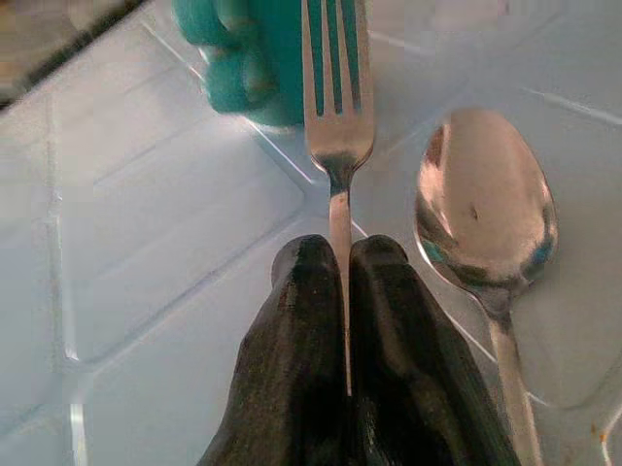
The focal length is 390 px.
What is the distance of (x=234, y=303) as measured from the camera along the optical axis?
0.136m

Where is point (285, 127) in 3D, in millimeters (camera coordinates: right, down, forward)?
(-11, -44, 172)

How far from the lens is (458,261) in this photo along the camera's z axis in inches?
4.30

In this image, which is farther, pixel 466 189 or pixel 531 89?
pixel 531 89

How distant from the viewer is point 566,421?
0.088m

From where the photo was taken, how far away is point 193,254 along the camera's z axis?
158 millimetres

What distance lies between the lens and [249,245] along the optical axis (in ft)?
0.504

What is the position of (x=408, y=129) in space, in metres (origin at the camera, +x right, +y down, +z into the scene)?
(0.044, -0.045, 0.177)

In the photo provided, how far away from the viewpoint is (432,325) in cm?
6.4

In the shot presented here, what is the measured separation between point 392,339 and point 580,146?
0.129m

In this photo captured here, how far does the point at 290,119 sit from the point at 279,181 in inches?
1.08

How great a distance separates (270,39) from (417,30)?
0.501 feet

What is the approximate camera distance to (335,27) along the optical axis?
0.119m

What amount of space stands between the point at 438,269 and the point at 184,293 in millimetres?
90

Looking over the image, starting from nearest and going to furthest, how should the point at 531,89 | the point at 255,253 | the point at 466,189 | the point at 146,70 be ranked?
the point at 466,189 → the point at 255,253 → the point at 531,89 → the point at 146,70

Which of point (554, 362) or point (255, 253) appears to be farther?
point (255, 253)

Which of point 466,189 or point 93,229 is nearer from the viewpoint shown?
point 466,189

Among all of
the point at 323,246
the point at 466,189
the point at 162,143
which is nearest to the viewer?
the point at 323,246

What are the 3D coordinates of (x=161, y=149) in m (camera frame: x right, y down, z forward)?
(-0.085, -0.046, 0.227)

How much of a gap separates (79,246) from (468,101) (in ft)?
0.631

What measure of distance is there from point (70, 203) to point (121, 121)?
0.278 ft

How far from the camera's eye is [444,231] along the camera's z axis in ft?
0.371

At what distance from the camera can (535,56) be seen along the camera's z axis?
196 mm
